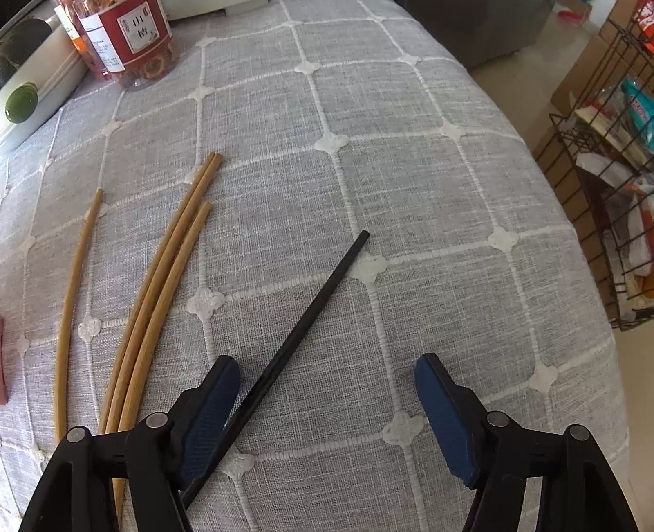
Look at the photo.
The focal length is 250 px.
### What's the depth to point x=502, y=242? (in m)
0.131 m.

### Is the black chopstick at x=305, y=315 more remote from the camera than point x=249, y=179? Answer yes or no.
No.

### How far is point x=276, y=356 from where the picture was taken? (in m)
0.116 m.

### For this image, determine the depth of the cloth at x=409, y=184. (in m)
0.140 m.

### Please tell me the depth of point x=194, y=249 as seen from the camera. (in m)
0.131 m.

